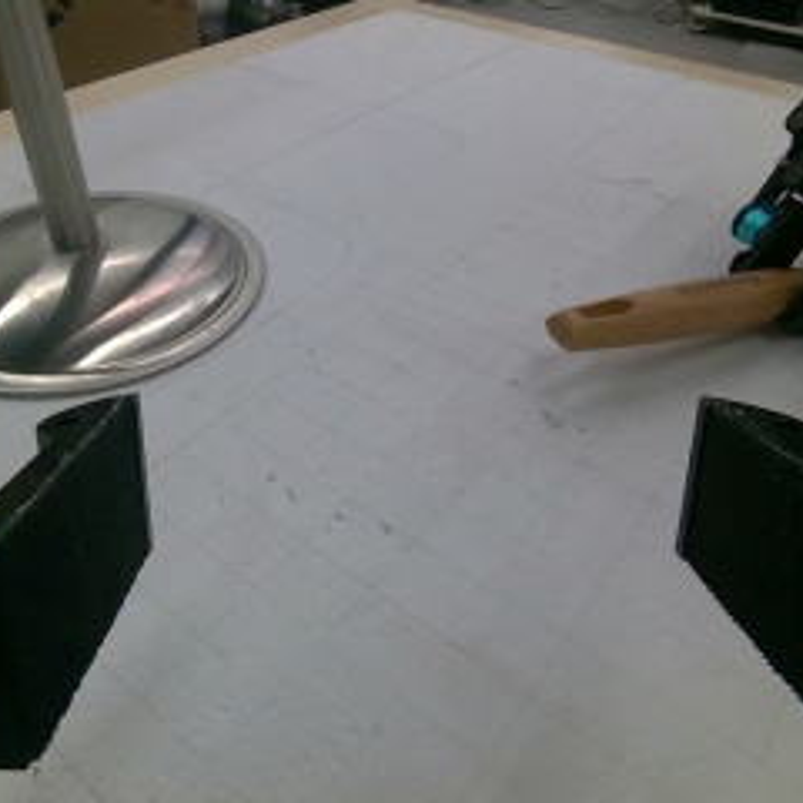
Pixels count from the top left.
Query: From where this photo was taken, how far away is the wooden handle?
Result: 26.8 cm
Query: Is the width of the wooden handle above 4 cm?
Result: No
